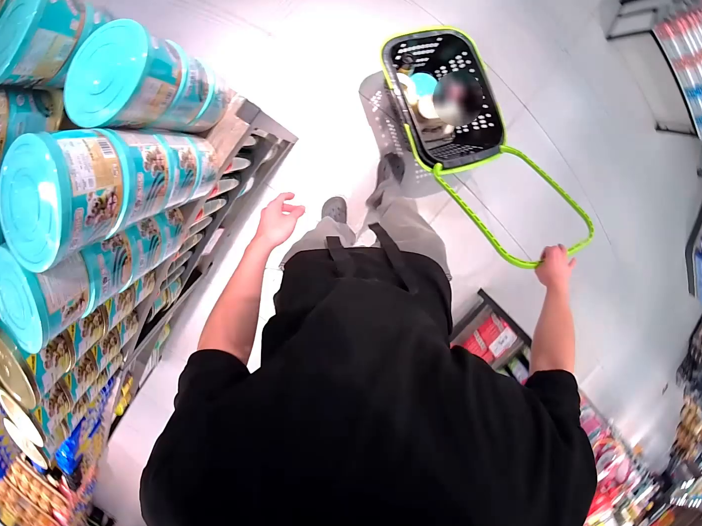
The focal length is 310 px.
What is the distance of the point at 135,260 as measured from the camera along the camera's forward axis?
0.390m

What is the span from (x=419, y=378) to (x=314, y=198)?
1.242 m

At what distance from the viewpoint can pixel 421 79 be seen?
111.0cm

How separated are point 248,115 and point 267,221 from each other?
0.209m

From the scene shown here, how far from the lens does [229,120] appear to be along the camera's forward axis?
502mm

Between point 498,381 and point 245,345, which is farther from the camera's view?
point 245,345

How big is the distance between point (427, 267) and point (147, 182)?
52.8cm

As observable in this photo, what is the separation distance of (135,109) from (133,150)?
2.04 inches

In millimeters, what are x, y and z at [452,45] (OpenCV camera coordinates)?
(391, -831, 901)

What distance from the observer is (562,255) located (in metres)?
0.623

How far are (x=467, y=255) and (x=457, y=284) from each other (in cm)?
18.2

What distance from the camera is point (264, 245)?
20.45 inches

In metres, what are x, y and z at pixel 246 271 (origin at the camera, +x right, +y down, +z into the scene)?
(-0.170, 0.014, 0.481)

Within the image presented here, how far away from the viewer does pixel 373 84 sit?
125.1cm

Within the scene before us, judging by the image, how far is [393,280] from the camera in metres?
0.529

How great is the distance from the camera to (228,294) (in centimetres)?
46.4

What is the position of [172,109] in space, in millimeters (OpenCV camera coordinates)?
(-243, -213, 330)

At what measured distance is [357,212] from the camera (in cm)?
144.6

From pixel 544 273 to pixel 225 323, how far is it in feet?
2.189
